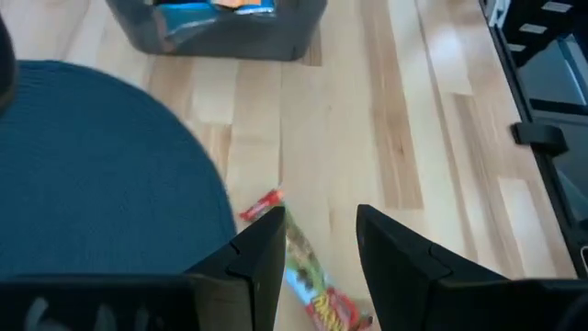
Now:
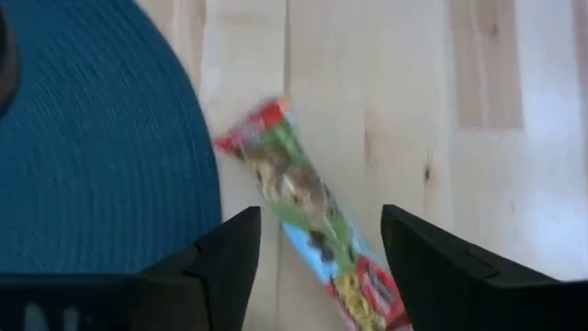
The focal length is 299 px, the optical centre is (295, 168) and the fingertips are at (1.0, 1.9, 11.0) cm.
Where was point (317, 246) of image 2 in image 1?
[302, 280]
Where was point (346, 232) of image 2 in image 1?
[320, 271]
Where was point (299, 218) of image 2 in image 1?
[292, 261]
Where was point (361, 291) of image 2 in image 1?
[331, 307]
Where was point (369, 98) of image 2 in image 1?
[331, 189]
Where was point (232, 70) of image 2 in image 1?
[247, 170]
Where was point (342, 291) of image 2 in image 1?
[318, 306]
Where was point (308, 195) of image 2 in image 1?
[297, 246]
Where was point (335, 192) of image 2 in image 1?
[313, 246]
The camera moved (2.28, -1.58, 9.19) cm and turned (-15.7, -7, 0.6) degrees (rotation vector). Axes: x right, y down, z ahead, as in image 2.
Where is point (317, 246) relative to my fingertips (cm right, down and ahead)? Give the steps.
In image 1: (302, 280)
Lens distortion: small
Corrected for the turn = (302, 280) rotated by (15.7, 7, -0.6) degrees = (338, 194)
Disparity in y = 194 - 246 = -52 px
Pixels from centre = 194 - 168 = 26 px
Depth = (focal length * move down - pixels from centre * move ahead) / disparity = (299 * (-1.58) - 26 * 9.19) / (-52) = (-472.42 - 238.94) / (-52) = -711.36 / (-52) = 13.7 cm
Right of the camera = (x - centre x) * depth / focal length = (317 - 295) * 13.7 / 299 = 1.0 cm
Down from the camera = (y - centre y) * depth / focal length = (246 - 168) * 13.7 / 299 = 3.6 cm
Offset = (right, down, depth) - fingertips = (1.0, 3.6, 13.7) - (1.0, 1.9, 11.0) = (0.0, 1.7, 2.7) cm
Between the fingers? no
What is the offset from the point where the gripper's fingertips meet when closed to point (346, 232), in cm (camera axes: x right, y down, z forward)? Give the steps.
In image 1: (320, 271)
Lens distortion: small
Corrected for the turn = (320, 271) rotated by (15.7, 7, -0.6) degrees = (356, 186)
Disparity in y = 186 - 232 = -46 px
Pixels from centre = 186 - 168 = 18 px
Depth = (focal length * move down - pixels from centre * move ahead) / disparity = (299 * (-1.58) - 18 * 9.19) / (-46) = (-472.42 - 165.42) / (-46) = -637.84 / (-46) = 13.9 cm
Right of the camera = (x - centre x) * depth / focal length = (346 - 295) * 13.9 / 299 = 2.4 cm
Down from the camera = (y - centre y) * depth / focal length = (232 - 168) * 13.9 / 299 = 3.0 cm
Offset = (right, down, depth) - fingertips = (2.4, 3.0, 13.9) - (1.0, 1.9, 11.0) = (1.4, 1.1, 2.9) cm
Between the fingers? no
